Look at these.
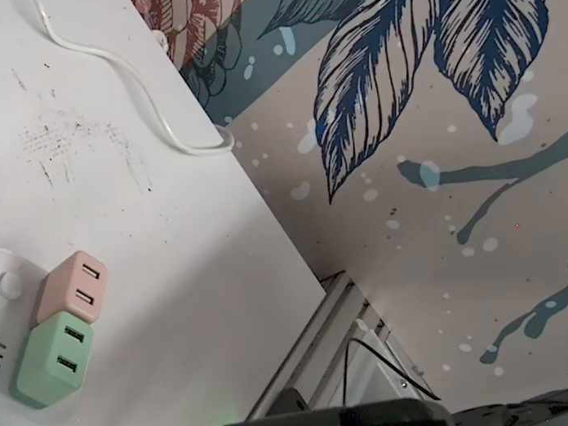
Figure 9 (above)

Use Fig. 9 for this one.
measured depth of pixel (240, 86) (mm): 686
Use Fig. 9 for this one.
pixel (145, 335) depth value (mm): 429
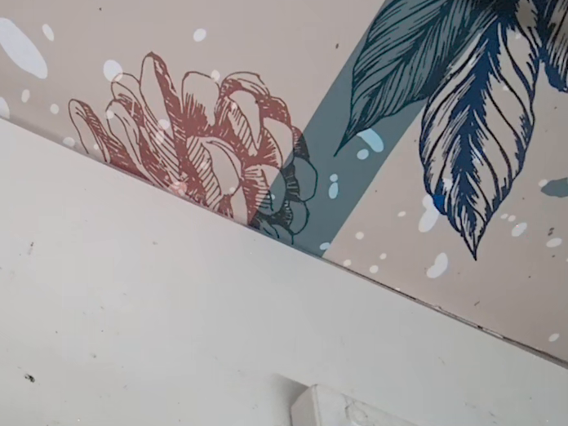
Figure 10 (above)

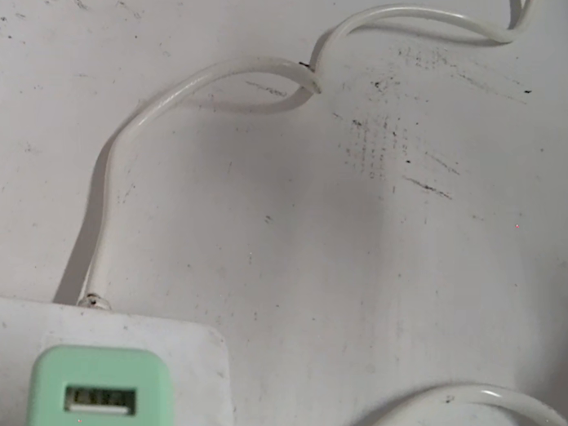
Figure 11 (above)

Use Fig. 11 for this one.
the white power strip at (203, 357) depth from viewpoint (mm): 155
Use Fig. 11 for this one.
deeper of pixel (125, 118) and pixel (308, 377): pixel (125, 118)
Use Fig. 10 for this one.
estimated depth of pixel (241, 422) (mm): 371
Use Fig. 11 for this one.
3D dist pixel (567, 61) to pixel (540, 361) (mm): 219
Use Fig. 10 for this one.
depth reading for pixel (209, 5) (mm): 511
